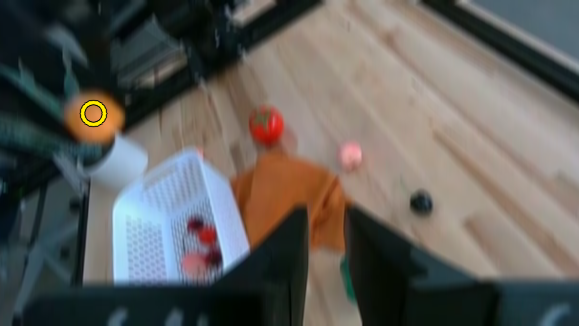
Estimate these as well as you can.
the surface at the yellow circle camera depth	0.256 m
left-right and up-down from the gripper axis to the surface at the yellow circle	Left 0.183 m / up 0.005 m
